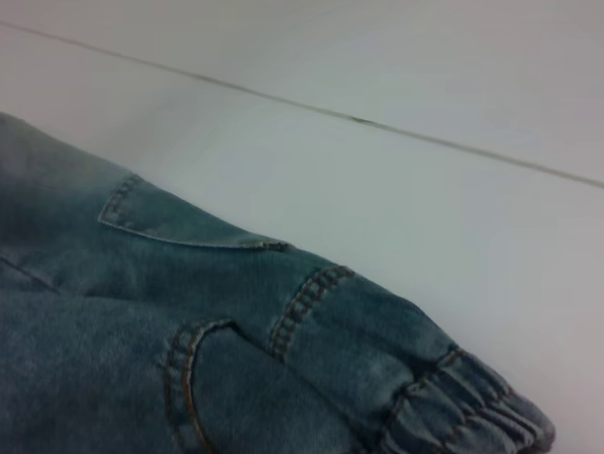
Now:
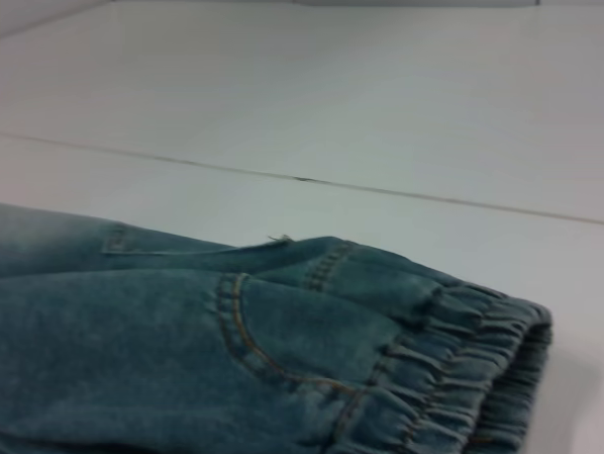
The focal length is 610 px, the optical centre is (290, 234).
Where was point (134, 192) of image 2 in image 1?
[175, 115]
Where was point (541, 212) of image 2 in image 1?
out of view
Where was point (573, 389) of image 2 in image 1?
out of view
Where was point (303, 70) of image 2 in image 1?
out of view
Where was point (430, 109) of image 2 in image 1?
[504, 15]
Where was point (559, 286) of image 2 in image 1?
out of view
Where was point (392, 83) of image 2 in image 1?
out of view
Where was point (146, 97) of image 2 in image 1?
out of view
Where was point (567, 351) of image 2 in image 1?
out of view
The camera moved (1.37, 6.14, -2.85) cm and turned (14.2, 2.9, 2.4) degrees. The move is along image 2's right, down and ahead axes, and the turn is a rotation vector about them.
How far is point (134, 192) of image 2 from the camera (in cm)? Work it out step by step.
Same point in image 1: (175, 115)
Lens distortion: small
Without the rotation = (175, 115) rotated by (-14.2, -2.9, -2.4) degrees = (143, 273)
Shift in y = 273 - 192 = 81 px
Pixels from centre = 273 - 234 = 39 px
Depth = (focal length * move down - pixels from centre * move ahead) / shift = (610 * 6.14 - 39 * (-2.85)) / 81 = (3745.4 - (-111.15)) / 81 = 3856.55 / 81 = 47.6 cm
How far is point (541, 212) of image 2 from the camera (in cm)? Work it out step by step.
Same point in image 1: out of view, so can't triangulate
Depth: about 39.5 cm
